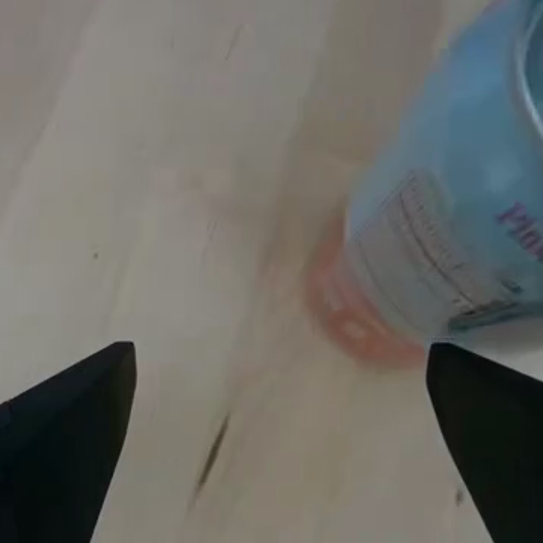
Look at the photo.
Please give the horizontal and the vertical move that line up the jaws with the can seen at x=533, y=180. Use centimeters. Reply in plain English.
The offset is 3 cm to the right and 4 cm up.
